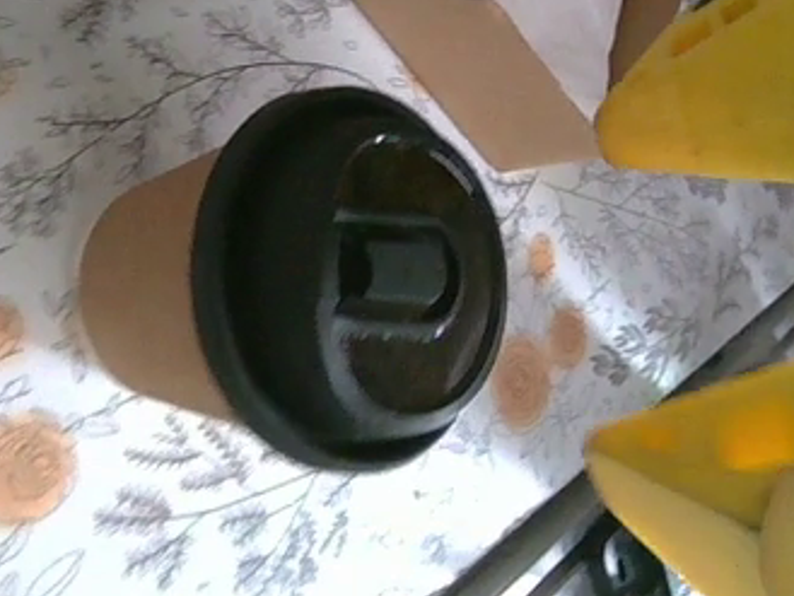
am I lined up on the black lid at 348,273 to within 5 centimeters -> yes
Along the approach vector, what's the offset from the TCP to the black lid at 348,273? Tell me briefly. -> Approximately 10.0 centimeters.
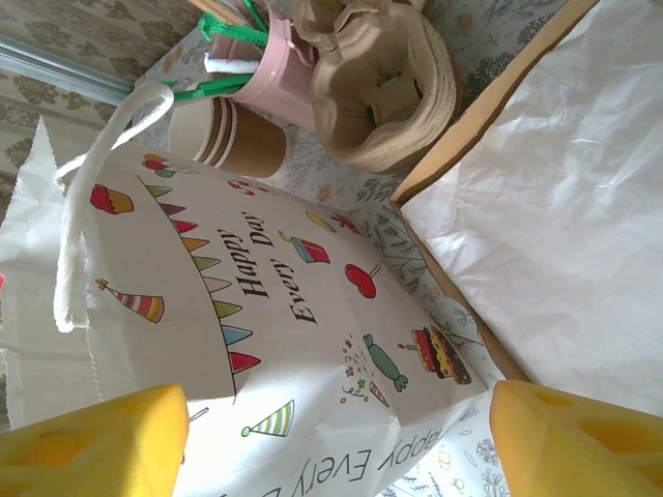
Along the approach vector, what's the offset from the TCP to the bag at 244,294? Tell me briefly. -> Approximately 10.0 centimeters.
